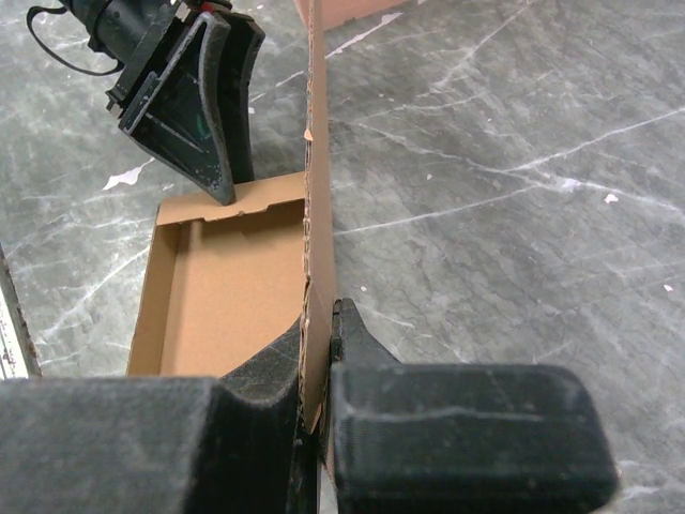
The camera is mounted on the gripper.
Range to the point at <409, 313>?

Around 12.4 in.

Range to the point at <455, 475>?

Around 1.1 in.

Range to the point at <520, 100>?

Around 14.3 in.

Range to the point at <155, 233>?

Around 12.5 in.

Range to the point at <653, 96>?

Around 13.7 in.

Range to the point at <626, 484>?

Around 10.4 in.

